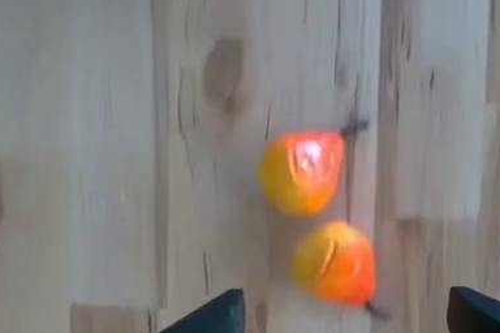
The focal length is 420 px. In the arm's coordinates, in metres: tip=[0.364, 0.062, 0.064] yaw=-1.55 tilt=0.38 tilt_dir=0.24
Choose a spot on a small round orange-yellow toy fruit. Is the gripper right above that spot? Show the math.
Small round orange-yellow toy fruit: at (333, 260)
Where the gripper would land: (353, 281)
Offset right in the picture ≈ -0.007 m
Offset up in the picture ≈ 0.008 m
Picture right, in the arm's axes = (cos(yaw), sin(yaw)) = (cos(-1.55), sin(-1.55)) = (0.021, -1.000)
Picture up, in the arm's axes = (-sin(yaw), cos(yaw)) = (1.000, 0.021)
Move = offset right × picture right + offset up × picture up = -0.007 × (0.021, -1.000) + 0.008 × (1.000, 0.021) = (0.008, 0.007) m
New position = tip + move = (0.364, 0.062) + (0.008, 0.007) = (0.372, 0.069) m
Length of the move = √(0.008² + 0.007²) = 0.011 m
Lined up (within 0.02 m)? 0.011 < 0.02, so yes
